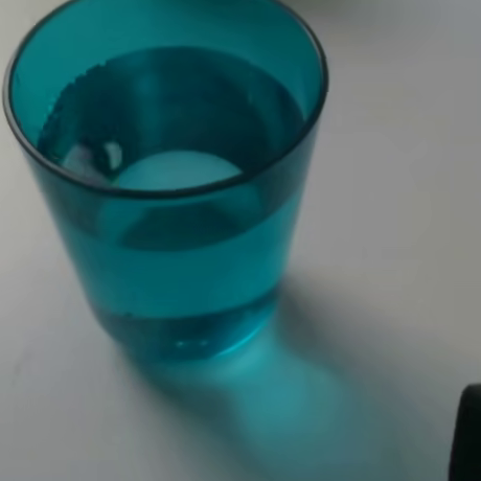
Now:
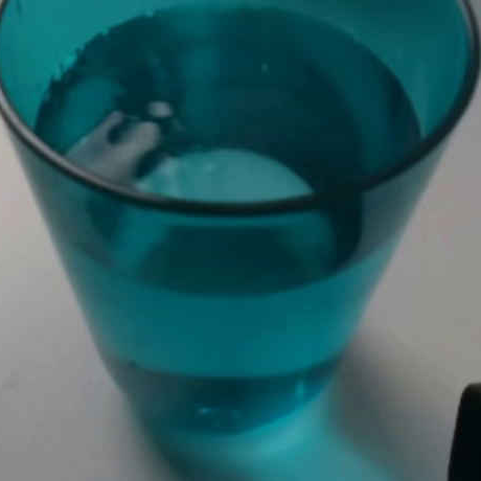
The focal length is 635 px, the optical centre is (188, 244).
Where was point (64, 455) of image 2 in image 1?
[80, 399]
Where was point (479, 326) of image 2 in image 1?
[379, 252]
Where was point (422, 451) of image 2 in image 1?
[348, 349]
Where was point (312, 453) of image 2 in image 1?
[268, 365]
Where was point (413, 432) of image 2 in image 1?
[340, 337]
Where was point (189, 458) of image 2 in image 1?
[177, 385]
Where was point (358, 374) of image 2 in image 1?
[294, 302]
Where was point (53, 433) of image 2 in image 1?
[69, 385]
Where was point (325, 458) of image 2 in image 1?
[278, 367]
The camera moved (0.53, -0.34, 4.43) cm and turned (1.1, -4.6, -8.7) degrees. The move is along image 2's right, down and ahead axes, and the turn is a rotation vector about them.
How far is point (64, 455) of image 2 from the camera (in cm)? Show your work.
Match in image 1: (80, 399)
Lens distortion: small
With the camera's turn undone = (80, 399) rotated by (-1.1, 4.6, 8.7) degrees = (108, 396)
Parallax in y = 396 − 455 = -59 px
Pixels from centre = 396 − 244 = 152 px
Depth = (focal length × move down − pixels from centre × move ahead) ÷ parallax = (635 × (-0.34) − 152 × 4.43) ÷ (-59) = (-215.9 − 673.36) ÷ (-59) = -889.26 ÷ (-59) = 15.1 cm
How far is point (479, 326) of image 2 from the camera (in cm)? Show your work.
Match in image 1: (379, 252)
Lens distortion: small
With the camera's turn undone = (379, 252) rotated by (-1.1, 4.6, 8.7) degrees = (432, 298)
Parallax in x = 432 − 479 = -47 px
Pixels from centre = 432 − 188 = 244 px
Depth = (focal length × move right − pixels from centre × move ahead) ÷ parallax = (635 × 0.53 − 244 × 4.43) ÷ (-47) = (336.55 − 1080.92) ÷ (-47) = -744.37 ÷ (-47) = 15.8 cm
